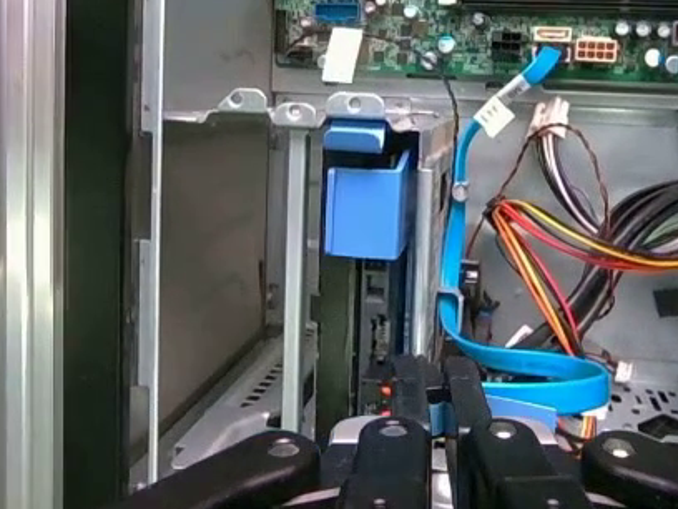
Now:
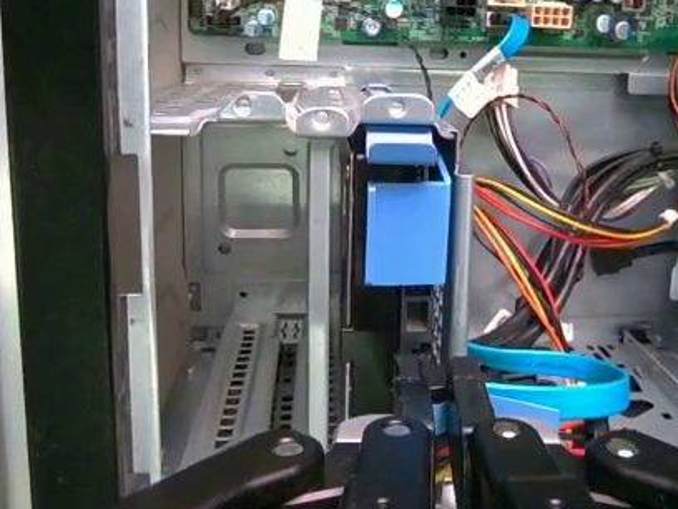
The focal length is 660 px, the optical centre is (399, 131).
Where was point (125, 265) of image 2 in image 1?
[138, 217]
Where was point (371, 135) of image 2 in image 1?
[333, 127]
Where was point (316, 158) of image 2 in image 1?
[296, 146]
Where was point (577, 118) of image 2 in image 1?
[635, 154]
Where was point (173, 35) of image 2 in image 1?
[262, 67]
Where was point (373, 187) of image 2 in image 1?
[332, 170]
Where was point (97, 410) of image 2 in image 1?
[110, 325]
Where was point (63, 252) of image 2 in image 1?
[95, 199]
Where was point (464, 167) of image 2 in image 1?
[517, 195]
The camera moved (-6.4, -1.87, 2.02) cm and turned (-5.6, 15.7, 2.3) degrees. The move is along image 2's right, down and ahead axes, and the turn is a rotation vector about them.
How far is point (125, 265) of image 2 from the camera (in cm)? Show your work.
Same point in image 1: (138, 217)
Lens distortion: small
With the camera's turn undone = (138, 217) rotated by (5.6, -15.7, -2.3) degrees = (-96, 176)
Disparity in x = -96 − 125 = -221 px
Pixels from centre = -96 − 399 = -495 px
Depth = (focal length × move right − pixels from centre × move ahead) / disparity = (660 × (-6.4) − (-495) × 2.02) / (-221) = (-4224 − (-999.9)) / (-221) = -3224.1 / (-221) = 14.6 cm
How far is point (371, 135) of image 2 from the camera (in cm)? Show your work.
Same point in image 1: (333, 127)
Lens distortion: small
With the camera's turn undone = (333, 127) rotated by (5.6, -15.7, -2.3) degrees = (138, 66)
Disparity in x = 138 − 371 = -233 px
Pixels from centre = 138 − 399 = -261 px
Depth = (focal length × move right − pixels from centre × move ahead) / disparity = (660 × (-6.4) − (-261) × 2.02) / (-233) = (-4224 − (-527.22)) / (-233) = -3696.78 / (-233) = 15.9 cm
